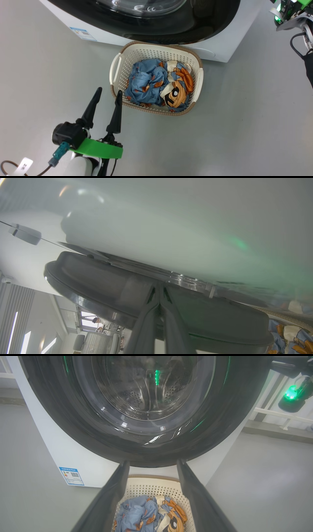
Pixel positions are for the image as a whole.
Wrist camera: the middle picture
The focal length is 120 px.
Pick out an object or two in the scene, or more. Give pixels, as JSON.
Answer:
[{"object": "white washing machine", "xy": [171, 226]}]

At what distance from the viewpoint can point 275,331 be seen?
0.402m
